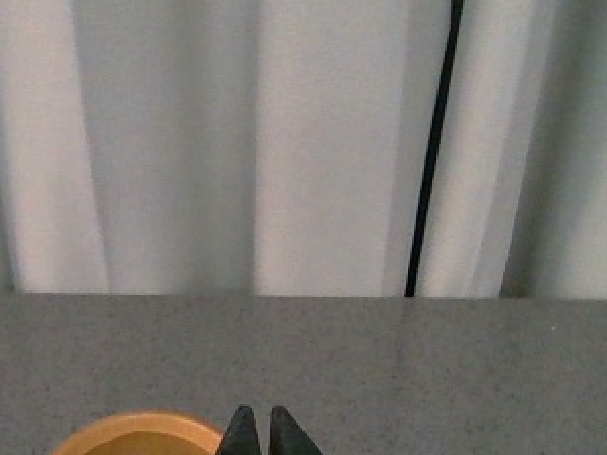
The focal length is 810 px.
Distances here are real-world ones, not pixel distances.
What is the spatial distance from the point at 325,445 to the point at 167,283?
20.8cm

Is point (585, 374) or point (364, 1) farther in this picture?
point (585, 374)

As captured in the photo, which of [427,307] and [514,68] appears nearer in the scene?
[514,68]

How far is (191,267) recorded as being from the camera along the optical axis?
64.6cm

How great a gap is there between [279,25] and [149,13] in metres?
0.086

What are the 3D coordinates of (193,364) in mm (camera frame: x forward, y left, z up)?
(555, 76, -95)

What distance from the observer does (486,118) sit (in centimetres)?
58.0

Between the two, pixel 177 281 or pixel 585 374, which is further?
pixel 177 281

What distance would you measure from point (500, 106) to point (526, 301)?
16.6 cm

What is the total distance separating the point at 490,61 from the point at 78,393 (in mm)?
350

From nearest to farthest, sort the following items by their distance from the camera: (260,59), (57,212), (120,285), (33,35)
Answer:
(33,35) < (260,59) < (57,212) < (120,285)

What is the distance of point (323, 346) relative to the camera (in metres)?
0.584

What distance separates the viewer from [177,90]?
1.856ft

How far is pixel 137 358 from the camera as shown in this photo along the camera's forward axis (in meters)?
0.555

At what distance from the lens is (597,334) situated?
0.625 metres

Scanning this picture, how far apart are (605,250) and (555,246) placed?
3.8 cm

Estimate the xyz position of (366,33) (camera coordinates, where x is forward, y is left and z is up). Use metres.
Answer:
(0.540, -0.039, 0.125)

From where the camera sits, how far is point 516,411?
54.2cm

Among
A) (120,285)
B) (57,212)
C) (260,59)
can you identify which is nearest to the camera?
(260,59)

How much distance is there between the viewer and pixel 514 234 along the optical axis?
674 millimetres

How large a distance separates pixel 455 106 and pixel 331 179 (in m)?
0.099

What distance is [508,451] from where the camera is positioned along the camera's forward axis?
0.508m

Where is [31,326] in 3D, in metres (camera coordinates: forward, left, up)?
(0.578, 0.202, -0.073)
